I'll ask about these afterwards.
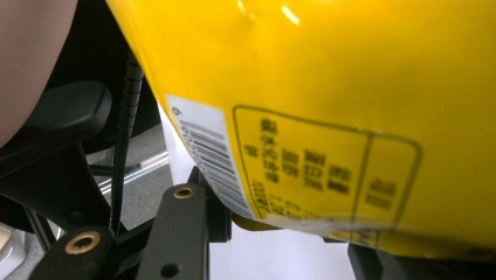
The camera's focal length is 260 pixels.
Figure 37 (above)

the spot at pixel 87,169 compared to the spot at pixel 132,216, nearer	spot at pixel 87,169
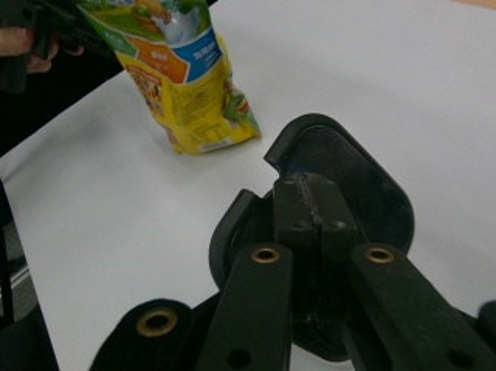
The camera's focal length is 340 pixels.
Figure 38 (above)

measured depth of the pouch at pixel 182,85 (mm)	257
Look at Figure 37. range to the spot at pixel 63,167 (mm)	255
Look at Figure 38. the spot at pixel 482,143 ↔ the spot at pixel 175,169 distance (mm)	273
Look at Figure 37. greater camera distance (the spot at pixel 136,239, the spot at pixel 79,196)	spot at pixel 79,196
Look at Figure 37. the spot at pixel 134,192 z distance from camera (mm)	1122
